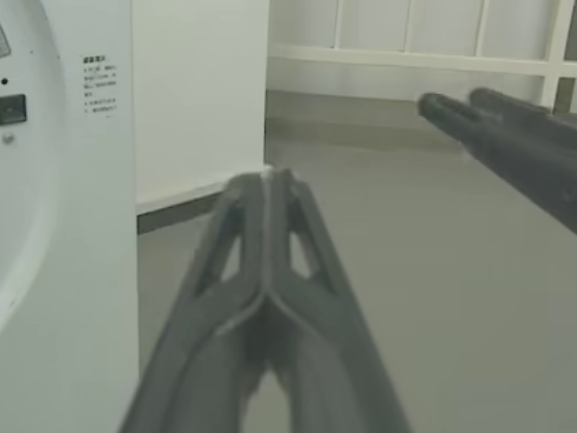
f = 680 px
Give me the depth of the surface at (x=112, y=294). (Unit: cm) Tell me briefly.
The distance between the lens and the surface at (x=112, y=294) is 61.4 centimeters.
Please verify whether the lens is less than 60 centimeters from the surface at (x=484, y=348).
no
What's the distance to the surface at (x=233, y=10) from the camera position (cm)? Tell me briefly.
Along the camera's viewing axis, the surface at (x=233, y=10) is 129.0 centimeters out.
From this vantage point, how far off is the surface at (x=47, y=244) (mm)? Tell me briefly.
From the viewpoint of this photo, the surface at (x=47, y=244) is 551 millimeters away.
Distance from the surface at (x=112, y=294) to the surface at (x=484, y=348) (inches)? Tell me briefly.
The 3D distance between the surface at (x=484, y=348) and the surface at (x=112, y=294) comes to 25.2 inches.
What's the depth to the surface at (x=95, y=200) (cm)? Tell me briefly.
The distance between the lens and the surface at (x=95, y=200) is 56.1 centimeters.
